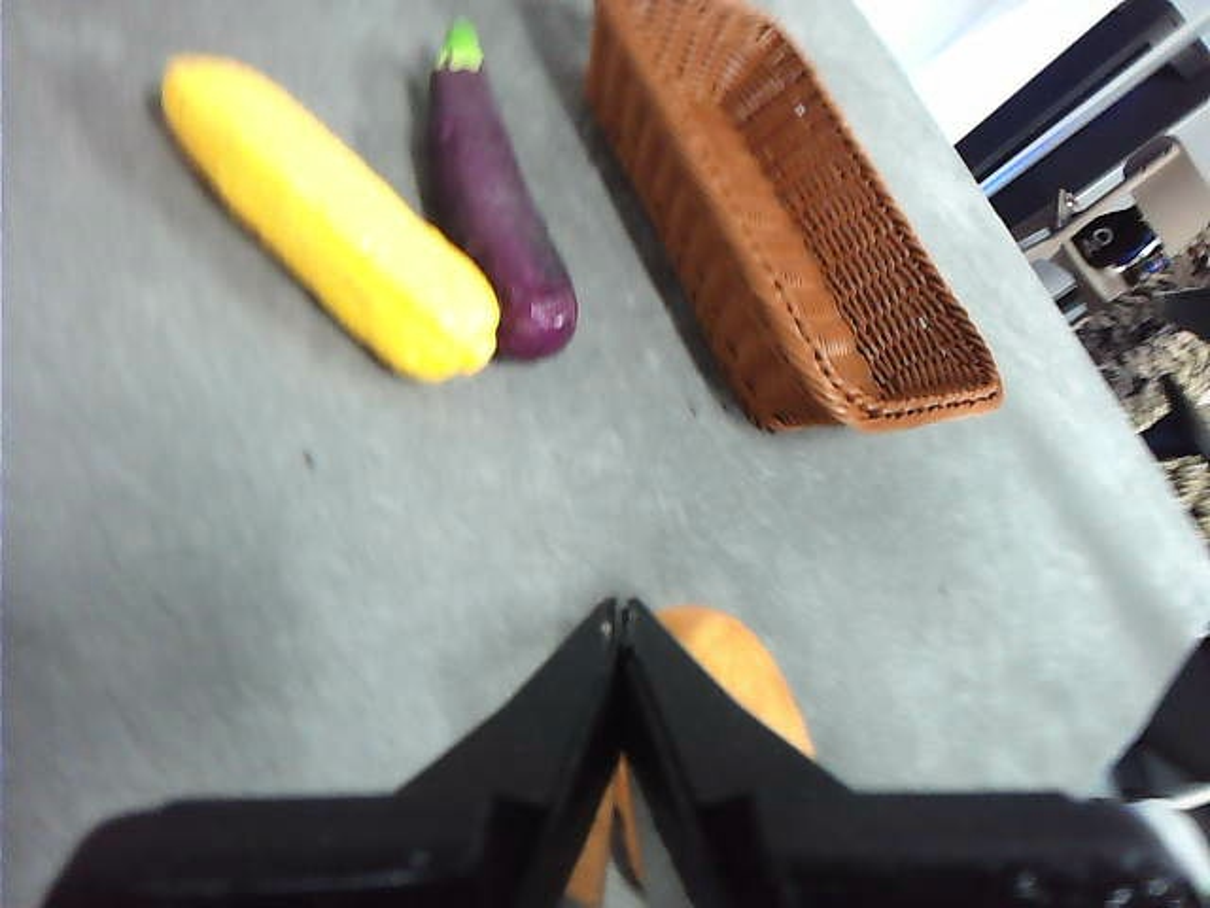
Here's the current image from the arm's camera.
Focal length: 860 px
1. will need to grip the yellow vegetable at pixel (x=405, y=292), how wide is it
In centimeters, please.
~4.3 cm
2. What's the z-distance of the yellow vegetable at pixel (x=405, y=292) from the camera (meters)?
~0.277 m
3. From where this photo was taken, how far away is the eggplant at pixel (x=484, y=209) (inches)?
~12.9 in
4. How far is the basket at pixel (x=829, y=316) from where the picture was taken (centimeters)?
~51.7 cm
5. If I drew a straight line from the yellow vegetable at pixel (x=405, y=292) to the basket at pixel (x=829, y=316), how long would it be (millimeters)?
~311 mm
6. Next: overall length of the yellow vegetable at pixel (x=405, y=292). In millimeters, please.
~138 mm
